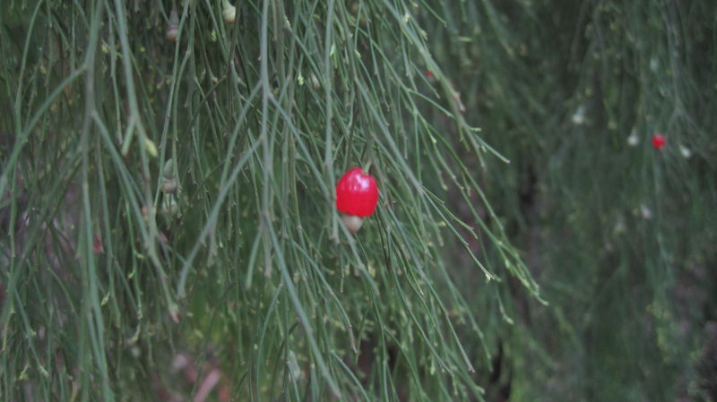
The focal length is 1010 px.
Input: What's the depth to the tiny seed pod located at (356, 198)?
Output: It's about 15.6 cm away.
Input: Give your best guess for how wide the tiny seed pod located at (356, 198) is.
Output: Just about 0.6 cm.
